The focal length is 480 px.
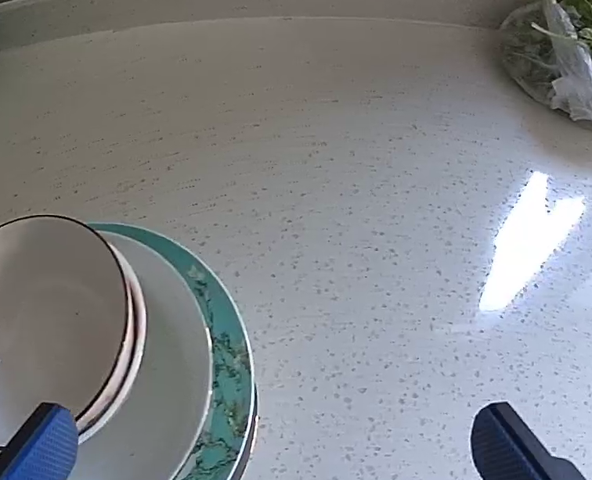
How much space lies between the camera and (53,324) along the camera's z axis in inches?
9.46

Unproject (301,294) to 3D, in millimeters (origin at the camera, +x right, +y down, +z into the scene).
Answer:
(4, 39, 345)

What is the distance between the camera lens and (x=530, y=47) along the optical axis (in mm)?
456

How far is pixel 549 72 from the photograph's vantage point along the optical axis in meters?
0.444

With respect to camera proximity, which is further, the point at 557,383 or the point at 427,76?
the point at 427,76

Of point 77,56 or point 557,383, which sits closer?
point 557,383

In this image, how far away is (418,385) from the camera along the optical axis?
0.311m

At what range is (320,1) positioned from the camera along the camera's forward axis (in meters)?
0.524

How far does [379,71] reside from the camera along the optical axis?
486mm

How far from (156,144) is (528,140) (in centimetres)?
36.7

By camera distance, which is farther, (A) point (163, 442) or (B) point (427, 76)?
(B) point (427, 76)

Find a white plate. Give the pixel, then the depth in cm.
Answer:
(170,392), 21.9 cm

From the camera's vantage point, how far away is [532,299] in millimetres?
350

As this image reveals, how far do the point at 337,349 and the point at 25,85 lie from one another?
0.452 metres

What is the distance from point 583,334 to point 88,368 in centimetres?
35.8

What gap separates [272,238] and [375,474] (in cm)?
18.9

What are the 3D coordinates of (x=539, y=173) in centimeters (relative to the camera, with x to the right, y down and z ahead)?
(23.8, -6.8, 42.2)

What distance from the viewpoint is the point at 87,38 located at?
51.9 cm

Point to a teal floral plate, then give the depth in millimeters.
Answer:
[229, 353], 275 millimeters
